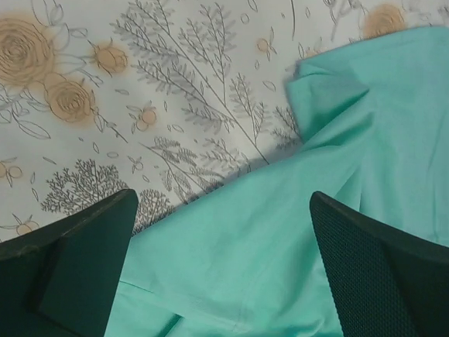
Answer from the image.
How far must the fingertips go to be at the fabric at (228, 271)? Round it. Approximately 12 cm
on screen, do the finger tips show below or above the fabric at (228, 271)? Above
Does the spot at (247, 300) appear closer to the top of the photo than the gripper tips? No
